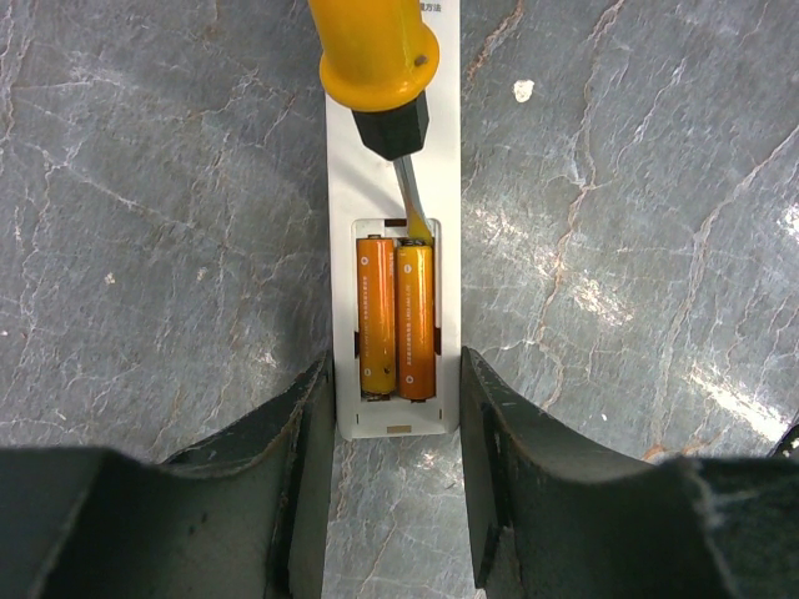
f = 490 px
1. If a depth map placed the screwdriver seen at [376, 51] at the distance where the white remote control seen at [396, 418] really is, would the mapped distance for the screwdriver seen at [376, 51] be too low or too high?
too high
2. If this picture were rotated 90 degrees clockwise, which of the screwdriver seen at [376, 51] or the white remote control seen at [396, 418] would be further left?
the white remote control
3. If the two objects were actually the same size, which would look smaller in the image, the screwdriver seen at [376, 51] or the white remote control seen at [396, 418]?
the white remote control
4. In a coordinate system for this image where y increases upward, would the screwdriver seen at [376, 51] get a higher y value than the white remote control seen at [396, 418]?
yes
